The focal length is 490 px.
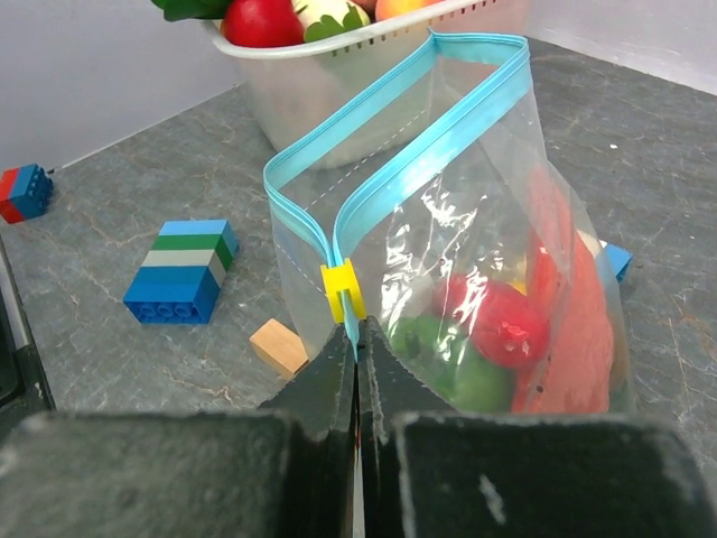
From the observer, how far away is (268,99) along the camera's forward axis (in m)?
0.464

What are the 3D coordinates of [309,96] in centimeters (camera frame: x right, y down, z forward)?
(-4.4, -15.7, 44.3)

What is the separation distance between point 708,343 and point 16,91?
78.4 cm

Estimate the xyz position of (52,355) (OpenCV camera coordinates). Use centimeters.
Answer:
(-26.0, 7.4, 41.0)

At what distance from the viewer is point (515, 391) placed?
0.184 metres

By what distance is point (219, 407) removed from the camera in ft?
1.166

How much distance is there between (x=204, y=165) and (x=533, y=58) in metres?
0.444

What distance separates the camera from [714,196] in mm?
424

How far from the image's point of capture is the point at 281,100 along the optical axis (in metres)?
0.455

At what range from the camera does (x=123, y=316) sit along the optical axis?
1.410 feet

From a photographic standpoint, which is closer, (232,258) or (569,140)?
(232,258)

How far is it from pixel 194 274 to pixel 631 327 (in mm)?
344

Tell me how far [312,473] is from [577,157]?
1.685 feet

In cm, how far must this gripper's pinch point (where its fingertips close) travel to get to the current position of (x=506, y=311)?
7.1

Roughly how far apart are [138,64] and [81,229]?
0.936ft

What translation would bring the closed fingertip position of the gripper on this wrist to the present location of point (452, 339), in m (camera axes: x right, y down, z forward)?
(0.034, 0.008, 0.026)

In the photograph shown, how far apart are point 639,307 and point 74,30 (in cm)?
70.6

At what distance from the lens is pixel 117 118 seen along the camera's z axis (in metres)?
0.697

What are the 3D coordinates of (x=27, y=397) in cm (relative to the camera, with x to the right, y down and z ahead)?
(-26.3, 10.2, 38.4)

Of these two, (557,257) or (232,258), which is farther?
(232,258)

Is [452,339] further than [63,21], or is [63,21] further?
[63,21]

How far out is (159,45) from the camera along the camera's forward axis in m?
0.678

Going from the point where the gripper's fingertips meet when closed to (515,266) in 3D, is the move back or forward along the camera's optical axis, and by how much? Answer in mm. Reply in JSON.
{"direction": "forward", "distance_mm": 50}

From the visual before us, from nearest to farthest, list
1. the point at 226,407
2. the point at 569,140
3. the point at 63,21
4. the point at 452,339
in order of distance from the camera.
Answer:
the point at 452,339 → the point at 226,407 → the point at 569,140 → the point at 63,21

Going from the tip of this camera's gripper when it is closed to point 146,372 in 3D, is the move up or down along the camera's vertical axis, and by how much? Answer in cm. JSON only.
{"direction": "down", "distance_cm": 6.5}

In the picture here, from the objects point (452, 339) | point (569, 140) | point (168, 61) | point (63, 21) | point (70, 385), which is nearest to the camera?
point (452, 339)

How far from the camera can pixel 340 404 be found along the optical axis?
8.3cm
